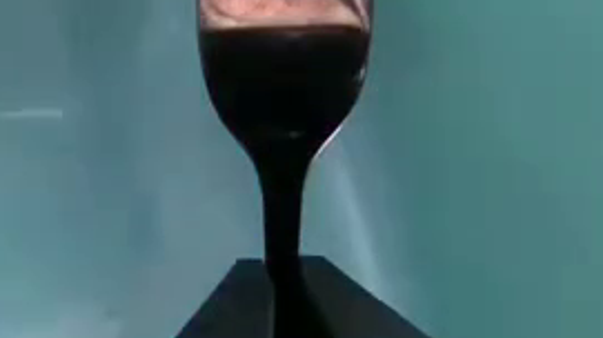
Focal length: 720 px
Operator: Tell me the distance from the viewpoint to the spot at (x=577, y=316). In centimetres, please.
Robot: Maybe 12.3 centimetres.
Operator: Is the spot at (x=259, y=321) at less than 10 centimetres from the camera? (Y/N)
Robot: Y
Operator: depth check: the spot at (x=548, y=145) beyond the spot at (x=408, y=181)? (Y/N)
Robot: N
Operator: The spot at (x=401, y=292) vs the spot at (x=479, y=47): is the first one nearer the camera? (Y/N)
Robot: N
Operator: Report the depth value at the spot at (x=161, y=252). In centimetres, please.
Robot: The spot at (x=161, y=252) sits about 12.7 centimetres away.
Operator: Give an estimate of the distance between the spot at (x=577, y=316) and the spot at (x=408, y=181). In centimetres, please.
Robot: Somewhere around 3.6 centimetres.
